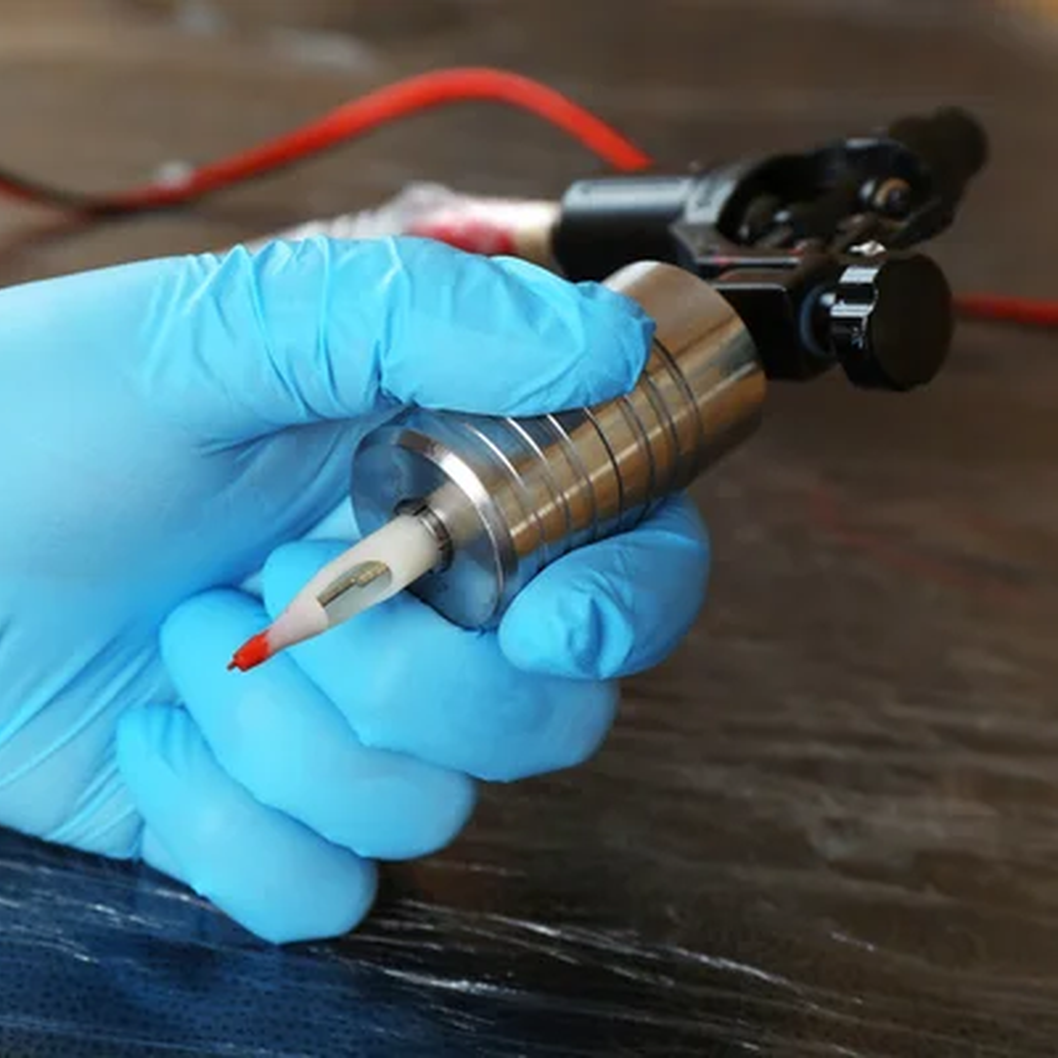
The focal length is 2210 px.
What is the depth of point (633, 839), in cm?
36.1
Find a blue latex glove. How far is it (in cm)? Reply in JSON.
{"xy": [173, 511], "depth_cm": 34.2}
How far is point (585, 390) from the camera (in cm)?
30.2
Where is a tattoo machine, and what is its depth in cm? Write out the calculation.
Location: (699, 374)
Edges: (234, 659), (985, 136)
Apparent size = sqrt((985 - 234)**2 + (659 - 136)**2) = 915 px
Actual size ~ 13.3 cm
Depth = focal length * actual size / apparent size = 2210 * 13.3 / 915 = 32.1 cm
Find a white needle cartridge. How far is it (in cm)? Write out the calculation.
Location: (350, 585)
Edges: (231, 665), (432, 532)
Apparent size = sqrt((432 - 231)**2 + (665 - 532)**2) = 241 px
Actual size ~ 3.3 cm
Depth = focal length * actual size / apparent size = 2210 * 3.3 / 241 = 30.3 cm
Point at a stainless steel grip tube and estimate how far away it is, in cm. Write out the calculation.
Location: (564, 453)
Edges: (363, 527), (749, 347)
Apparent size = sqrt((749 - 363)**2 + (527 - 347)**2) = 426 px
Actual size ~ 5.9 cm
Depth = focal length * actual size / apparent size = 2210 * 5.9 / 426 = 30.6 cm
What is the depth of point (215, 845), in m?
0.338
